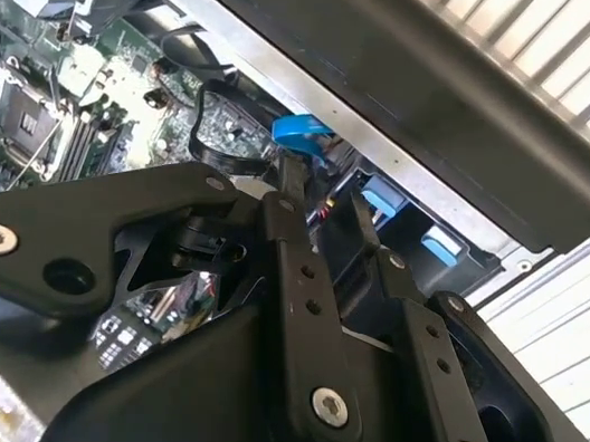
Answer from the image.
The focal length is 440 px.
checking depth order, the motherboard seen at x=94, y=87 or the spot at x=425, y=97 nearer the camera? The nearer one is the spot at x=425, y=97.
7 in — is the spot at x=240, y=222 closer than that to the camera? Yes.
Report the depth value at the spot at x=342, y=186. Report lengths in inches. I'd estimate 7.2 in.
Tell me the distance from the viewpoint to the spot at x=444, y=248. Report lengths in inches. 6.9 in.
